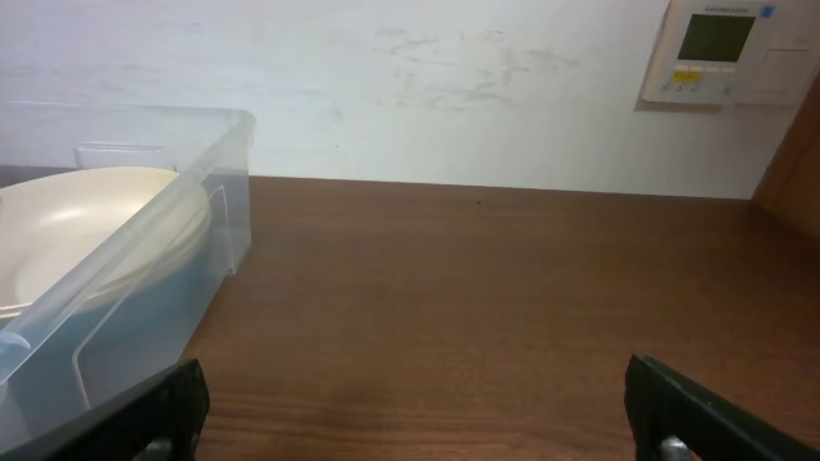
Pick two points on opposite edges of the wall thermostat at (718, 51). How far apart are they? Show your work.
Physical size ≈ 14.3 cm
Endpoints: (655, 50), (765, 53)
Size in pixels = sqrt((765 - 655)^2 + (53 - 50)^2) = 110 px
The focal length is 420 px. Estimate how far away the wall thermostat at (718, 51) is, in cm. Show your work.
Distance from the camera = focal length * physical size / size in pixels = 420 * 14.3 / 110 = 54.6 cm
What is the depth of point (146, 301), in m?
0.251
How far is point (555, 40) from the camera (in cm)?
53.0
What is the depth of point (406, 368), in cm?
31.6
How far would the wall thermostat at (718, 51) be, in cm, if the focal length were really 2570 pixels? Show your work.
Distance from the camera = focal length * physical size / size in pixels = 2570 * 14.3 / 110 = 334.1 cm
